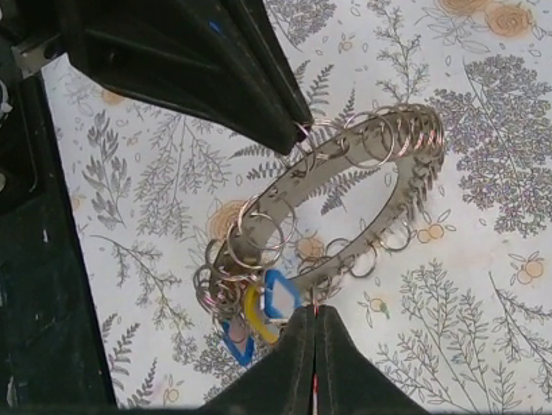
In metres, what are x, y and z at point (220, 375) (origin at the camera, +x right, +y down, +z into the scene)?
(-0.034, 0.104, 0.327)

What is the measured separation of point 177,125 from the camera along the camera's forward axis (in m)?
0.421

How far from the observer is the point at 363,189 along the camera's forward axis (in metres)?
0.348

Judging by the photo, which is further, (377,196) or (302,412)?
(377,196)

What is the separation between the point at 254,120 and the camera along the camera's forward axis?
0.194 m

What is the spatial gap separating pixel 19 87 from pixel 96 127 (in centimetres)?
10.0

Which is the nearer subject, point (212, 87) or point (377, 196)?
point (212, 87)

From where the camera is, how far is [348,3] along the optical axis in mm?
418

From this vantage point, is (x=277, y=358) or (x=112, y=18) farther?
(x=112, y=18)

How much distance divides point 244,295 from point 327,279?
112 millimetres

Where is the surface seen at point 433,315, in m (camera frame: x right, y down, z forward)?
(0.092, 0.063, 0.300)

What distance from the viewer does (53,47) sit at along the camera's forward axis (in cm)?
19.6

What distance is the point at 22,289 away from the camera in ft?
1.329

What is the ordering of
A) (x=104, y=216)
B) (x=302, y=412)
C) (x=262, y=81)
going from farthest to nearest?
(x=104, y=216) → (x=262, y=81) → (x=302, y=412)

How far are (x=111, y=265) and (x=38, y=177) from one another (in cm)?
11.8

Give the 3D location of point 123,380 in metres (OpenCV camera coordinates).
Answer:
(-0.099, 0.113, 0.346)

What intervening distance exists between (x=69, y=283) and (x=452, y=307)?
271 millimetres

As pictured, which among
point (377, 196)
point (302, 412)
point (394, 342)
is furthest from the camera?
point (377, 196)

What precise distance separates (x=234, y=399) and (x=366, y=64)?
344 mm

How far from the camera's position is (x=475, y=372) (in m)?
0.280

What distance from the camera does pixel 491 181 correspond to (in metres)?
0.323

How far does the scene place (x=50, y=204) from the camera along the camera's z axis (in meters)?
0.434

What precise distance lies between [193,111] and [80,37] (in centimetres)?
4.4
